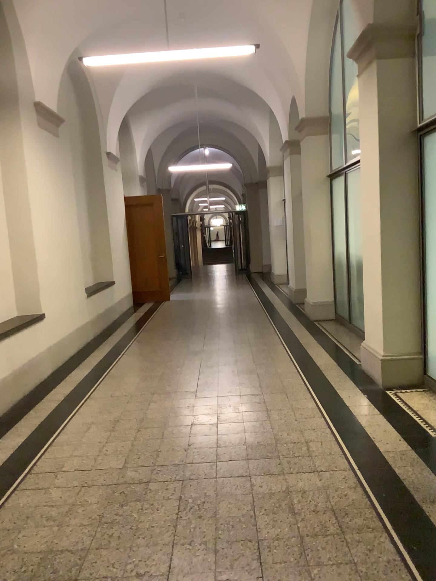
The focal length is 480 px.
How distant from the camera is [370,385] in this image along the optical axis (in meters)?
4.34

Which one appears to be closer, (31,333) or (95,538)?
(95,538)

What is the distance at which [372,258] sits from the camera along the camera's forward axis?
4.32m

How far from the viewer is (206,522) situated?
7.97 feet

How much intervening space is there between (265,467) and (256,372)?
195 centimetres

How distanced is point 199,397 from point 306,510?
1.90 metres

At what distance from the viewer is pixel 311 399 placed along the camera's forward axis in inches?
158

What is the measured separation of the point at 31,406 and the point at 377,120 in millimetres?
3840

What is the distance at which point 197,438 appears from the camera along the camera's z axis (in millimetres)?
3416

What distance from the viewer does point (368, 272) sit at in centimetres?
444

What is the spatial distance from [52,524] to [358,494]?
162 centimetres

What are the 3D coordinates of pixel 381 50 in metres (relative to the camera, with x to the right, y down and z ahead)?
(1.34, -1.98, 3.99)

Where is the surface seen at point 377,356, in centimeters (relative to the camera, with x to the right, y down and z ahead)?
(139, 60, 425)

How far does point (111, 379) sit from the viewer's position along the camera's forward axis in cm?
494

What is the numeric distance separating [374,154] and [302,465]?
265 centimetres

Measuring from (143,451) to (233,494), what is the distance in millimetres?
844

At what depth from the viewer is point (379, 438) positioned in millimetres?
3217

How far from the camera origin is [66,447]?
3.41 m

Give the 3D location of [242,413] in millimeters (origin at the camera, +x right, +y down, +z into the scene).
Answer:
(192, 989, 3836)
